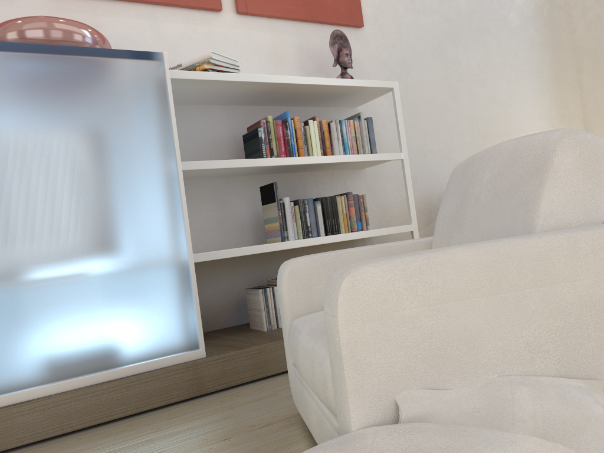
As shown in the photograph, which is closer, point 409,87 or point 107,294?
point 107,294

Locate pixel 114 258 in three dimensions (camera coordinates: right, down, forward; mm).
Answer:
(-785, 135, 2194)

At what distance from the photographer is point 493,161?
162cm

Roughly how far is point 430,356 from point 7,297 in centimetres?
164

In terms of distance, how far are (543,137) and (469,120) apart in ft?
10.2

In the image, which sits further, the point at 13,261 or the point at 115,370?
the point at 115,370

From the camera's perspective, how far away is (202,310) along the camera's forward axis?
3068 millimetres

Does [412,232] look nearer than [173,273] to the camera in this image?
No

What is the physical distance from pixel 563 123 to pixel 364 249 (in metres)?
4.02

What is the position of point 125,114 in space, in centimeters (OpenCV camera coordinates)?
(-76, -48, 227)

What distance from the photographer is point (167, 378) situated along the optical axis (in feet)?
7.32

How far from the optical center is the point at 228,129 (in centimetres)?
325

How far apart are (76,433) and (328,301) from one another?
4.77ft

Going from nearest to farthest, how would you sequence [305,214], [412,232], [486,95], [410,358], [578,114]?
[410,358], [305,214], [412,232], [486,95], [578,114]

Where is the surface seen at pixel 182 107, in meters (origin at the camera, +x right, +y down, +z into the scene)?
(-0.71, -0.71, 3.11)

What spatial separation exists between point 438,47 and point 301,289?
123 inches

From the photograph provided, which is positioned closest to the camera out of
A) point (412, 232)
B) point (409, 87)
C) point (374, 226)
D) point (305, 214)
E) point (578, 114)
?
point (305, 214)

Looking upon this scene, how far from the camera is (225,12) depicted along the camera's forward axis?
10.8ft

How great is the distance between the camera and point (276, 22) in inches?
137

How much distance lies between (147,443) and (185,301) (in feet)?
2.15

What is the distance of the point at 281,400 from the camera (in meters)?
2.11

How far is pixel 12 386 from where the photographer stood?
6.46 feet

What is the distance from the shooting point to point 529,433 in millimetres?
1054
